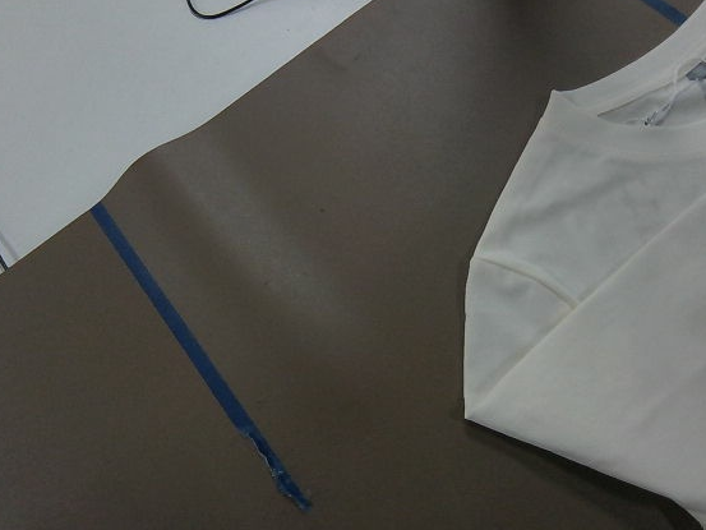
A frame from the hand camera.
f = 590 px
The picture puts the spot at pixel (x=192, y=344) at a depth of 37.8 centimetres.
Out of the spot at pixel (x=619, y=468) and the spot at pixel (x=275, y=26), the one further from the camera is the spot at pixel (x=275, y=26).
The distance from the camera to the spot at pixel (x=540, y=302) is 35.3 centimetres.
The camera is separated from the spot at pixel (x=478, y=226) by 37.8 centimetres.
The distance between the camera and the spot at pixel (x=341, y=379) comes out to 35.6 centimetres.
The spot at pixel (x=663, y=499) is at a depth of 30.9 centimetres.
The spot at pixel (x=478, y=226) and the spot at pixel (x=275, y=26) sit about 34.5 centimetres from each other.
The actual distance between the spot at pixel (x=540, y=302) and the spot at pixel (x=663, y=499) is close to 12.0 centimetres.
